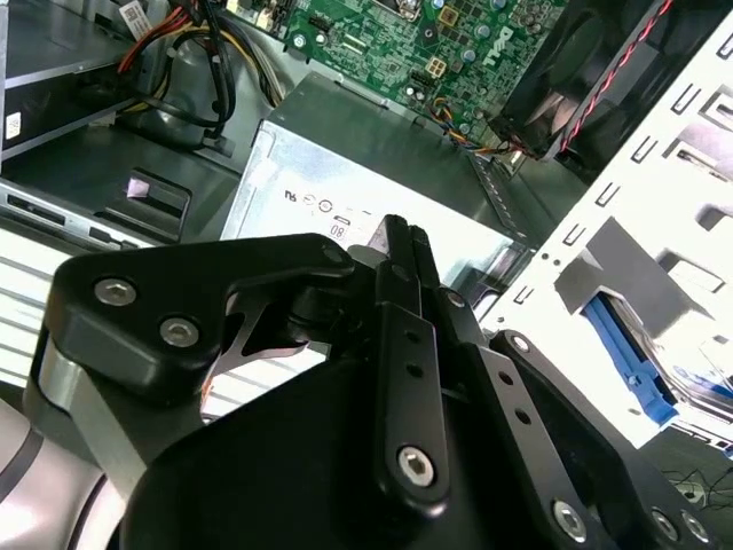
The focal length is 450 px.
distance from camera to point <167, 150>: 0.349 meters.
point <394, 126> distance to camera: 0.307 meters.
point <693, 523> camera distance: 0.078 meters.
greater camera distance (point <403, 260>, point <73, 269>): Point <403, 260>.
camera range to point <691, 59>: 0.165 meters.
